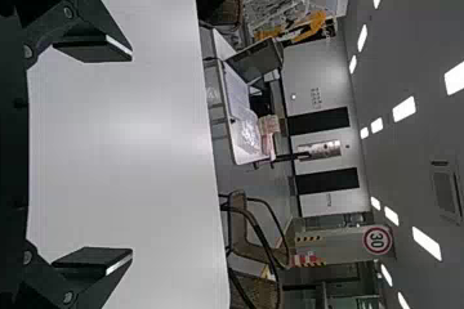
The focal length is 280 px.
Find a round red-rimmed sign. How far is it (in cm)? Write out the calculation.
Position in the image: (378, 236)
Edge pixels: (364, 240), (392, 240)
Apparent span = 392 - 364 = 28 px
Real span: about 44.1 cm
Distance from the camera = focal length * real span / apparent span = 280 * 44.1 / 28 = 441.0 cm
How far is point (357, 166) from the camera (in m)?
9.671
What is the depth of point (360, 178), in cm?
971.9
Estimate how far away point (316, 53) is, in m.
9.500
